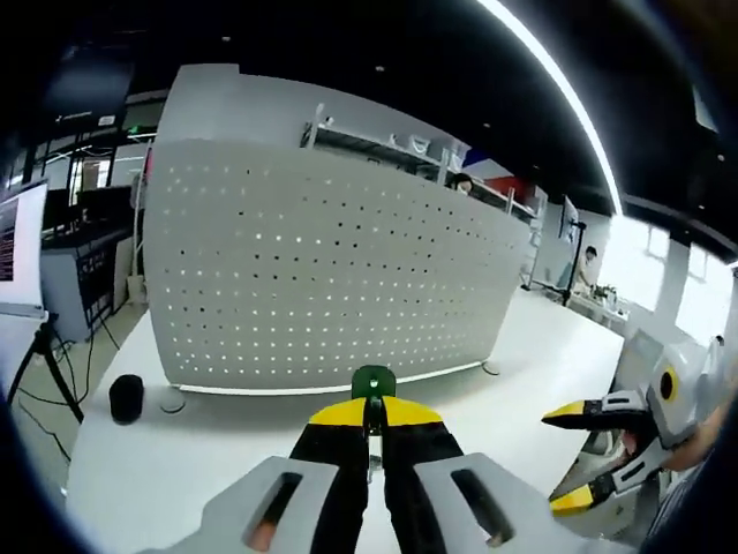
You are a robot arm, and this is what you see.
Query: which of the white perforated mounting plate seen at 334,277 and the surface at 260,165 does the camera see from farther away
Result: white perforated mounting plate seen at 334,277
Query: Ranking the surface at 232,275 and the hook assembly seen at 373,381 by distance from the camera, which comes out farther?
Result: surface at 232,275
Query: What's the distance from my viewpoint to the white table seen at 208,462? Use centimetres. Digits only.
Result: 19.3
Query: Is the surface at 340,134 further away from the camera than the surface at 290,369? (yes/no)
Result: yes
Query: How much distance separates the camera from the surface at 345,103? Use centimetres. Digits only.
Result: 235.4
